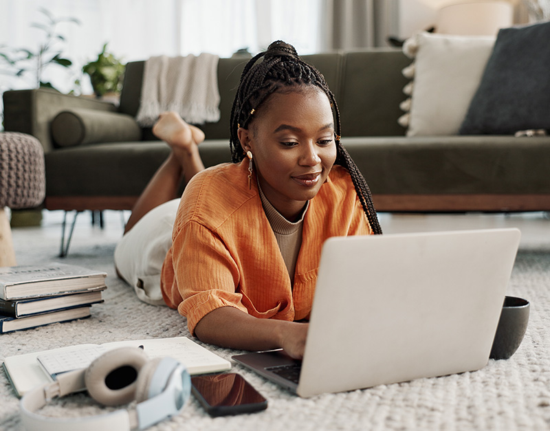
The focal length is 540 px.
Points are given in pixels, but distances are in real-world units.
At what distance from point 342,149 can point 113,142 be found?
155 cm

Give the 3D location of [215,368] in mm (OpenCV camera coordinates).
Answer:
(-84, 217, 767)

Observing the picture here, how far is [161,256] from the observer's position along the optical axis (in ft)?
4.50

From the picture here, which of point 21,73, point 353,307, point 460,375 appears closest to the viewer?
point 353,307

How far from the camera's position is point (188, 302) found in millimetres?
910

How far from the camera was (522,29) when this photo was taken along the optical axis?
2.17m

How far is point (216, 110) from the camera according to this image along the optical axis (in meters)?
2.56

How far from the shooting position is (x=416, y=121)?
7.63 ft

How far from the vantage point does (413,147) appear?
1812 mm

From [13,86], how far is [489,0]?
10.9 feet

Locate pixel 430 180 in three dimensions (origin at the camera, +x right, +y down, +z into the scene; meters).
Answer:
(0.52, -0.12, 1.81)

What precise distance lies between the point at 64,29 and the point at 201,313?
386 centimetres

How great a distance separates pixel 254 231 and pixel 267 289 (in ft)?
0.36

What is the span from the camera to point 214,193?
100 cm

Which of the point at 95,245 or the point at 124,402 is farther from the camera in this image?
the point at 95,245

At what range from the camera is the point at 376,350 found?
0.68 metres

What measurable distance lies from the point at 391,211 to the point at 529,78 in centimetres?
76

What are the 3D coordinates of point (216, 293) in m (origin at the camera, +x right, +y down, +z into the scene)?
(-0.10, 0.13, 0.90)

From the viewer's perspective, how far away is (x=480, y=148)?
5.83 feet

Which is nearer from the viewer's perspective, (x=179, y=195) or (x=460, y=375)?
(x=460, y=375)

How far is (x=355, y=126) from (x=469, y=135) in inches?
21.0

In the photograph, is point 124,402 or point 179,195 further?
point 179,195

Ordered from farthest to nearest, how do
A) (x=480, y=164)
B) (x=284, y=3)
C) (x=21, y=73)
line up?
(x=284, y=3) > (x=21, y=73) > (x=480, y=164)
